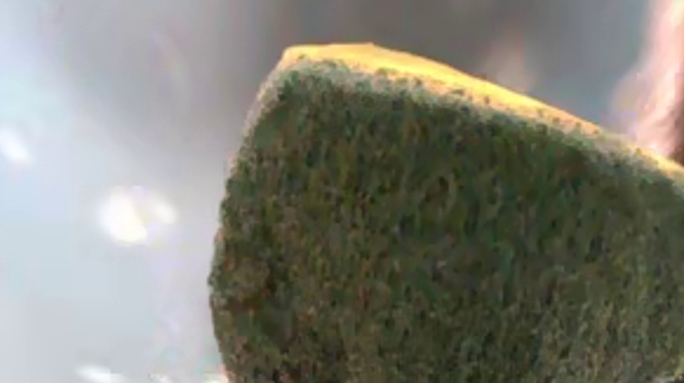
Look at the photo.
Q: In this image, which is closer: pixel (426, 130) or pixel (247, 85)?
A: pixel (426, 130)
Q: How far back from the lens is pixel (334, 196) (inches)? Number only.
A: 3.5
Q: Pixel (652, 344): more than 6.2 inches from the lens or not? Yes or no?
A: No.
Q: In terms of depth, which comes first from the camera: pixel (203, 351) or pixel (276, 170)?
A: pixel (276, 170)
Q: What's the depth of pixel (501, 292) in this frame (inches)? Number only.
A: 3.3
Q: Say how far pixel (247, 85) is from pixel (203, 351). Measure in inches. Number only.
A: 2.2
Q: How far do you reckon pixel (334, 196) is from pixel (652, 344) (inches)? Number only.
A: 1.6
